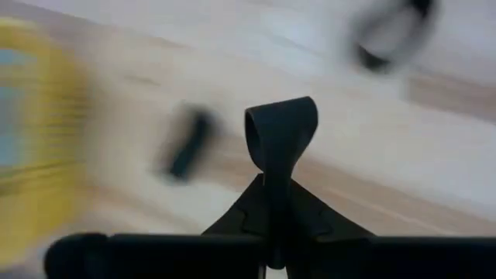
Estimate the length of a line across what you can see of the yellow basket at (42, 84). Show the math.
True span ≈ 14.0 cm
Edge pixels: (43, 36), (43, 237)
Span in the image = 237 - 36 = 201 px
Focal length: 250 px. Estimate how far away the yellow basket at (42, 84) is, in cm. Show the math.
Depth = focal length · true span / span in the image = 250 · 14.0 / 201 = 17.4 cm
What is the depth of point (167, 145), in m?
0.185
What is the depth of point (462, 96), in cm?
14.6
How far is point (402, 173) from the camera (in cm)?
15.5
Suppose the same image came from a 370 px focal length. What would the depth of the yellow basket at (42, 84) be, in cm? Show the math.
Depth = focal length · true span / span in the image = 370 · 14.0 / 201 = 25.8 cm
